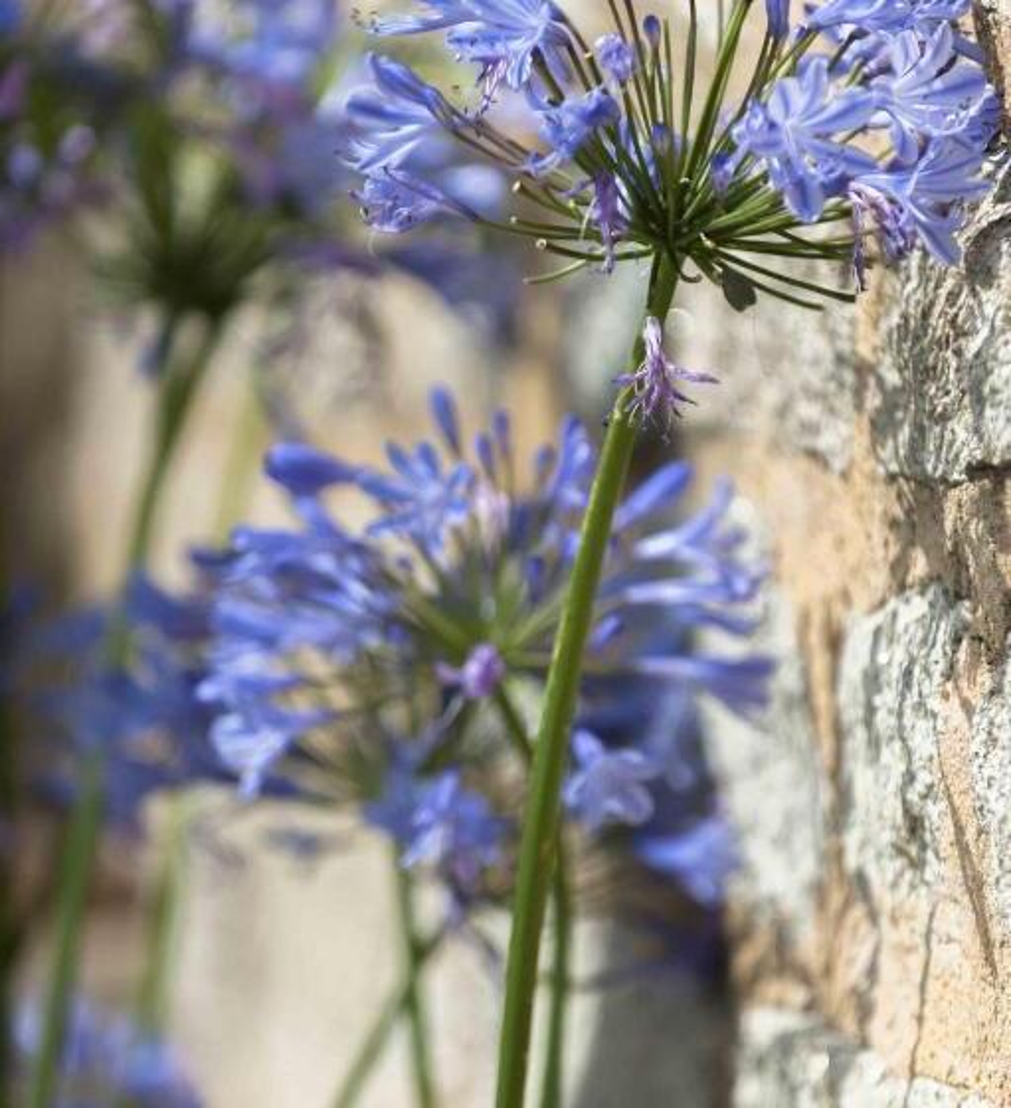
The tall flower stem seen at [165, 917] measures 0.5 in across.
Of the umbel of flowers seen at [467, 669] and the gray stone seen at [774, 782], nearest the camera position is the umbel of flowers.
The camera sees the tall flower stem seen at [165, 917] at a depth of 47.5 in.
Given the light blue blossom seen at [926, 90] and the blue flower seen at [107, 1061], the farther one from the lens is the blue flower.
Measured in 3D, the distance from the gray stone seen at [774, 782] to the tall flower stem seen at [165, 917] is 12.3 in.
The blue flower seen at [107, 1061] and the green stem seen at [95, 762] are 7.8 in apart.
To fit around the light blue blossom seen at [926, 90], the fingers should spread 1.3 in.
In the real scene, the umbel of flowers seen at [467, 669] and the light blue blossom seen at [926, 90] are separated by 8.6 in, point to point.
